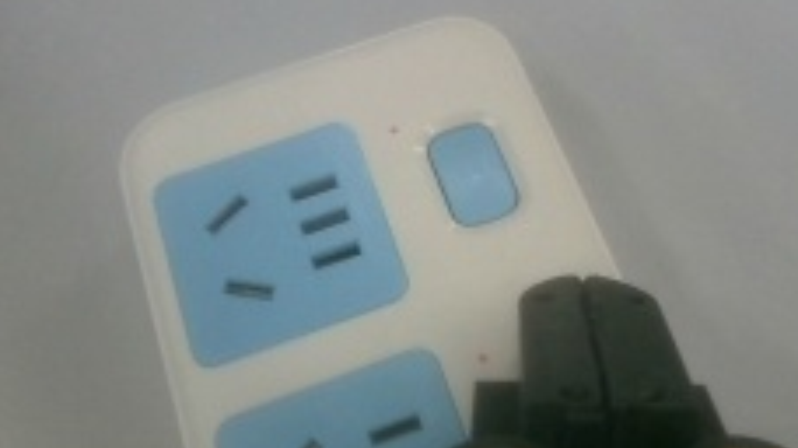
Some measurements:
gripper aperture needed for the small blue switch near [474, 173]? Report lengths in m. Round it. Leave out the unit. 0.01
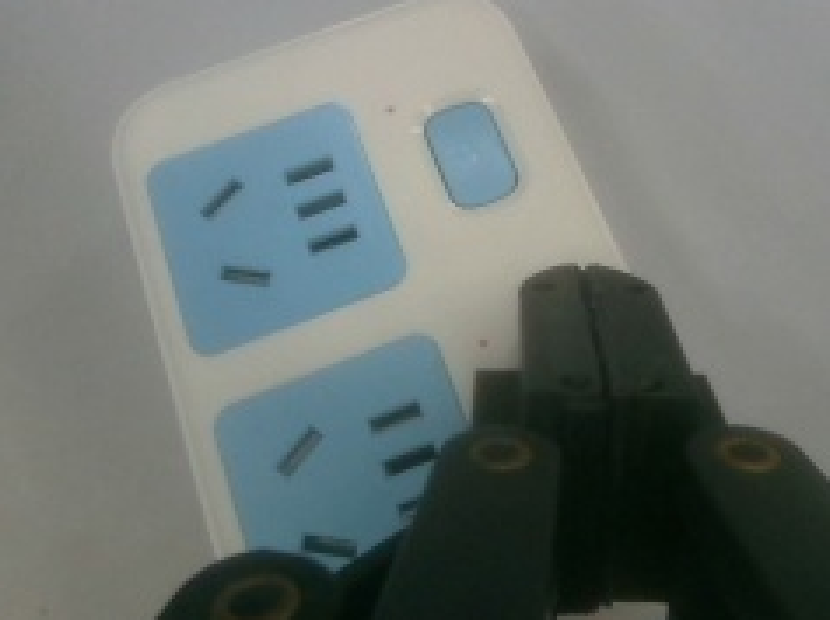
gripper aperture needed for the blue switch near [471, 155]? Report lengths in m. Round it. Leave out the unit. 0.01
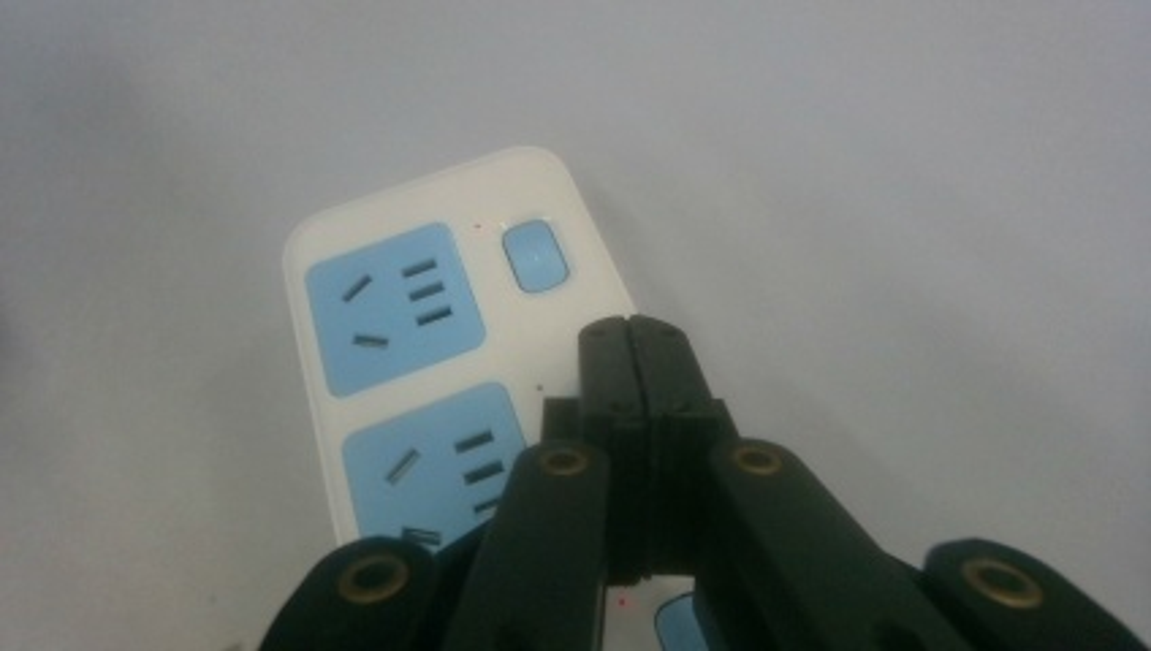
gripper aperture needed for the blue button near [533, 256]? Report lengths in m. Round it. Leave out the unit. 0.01
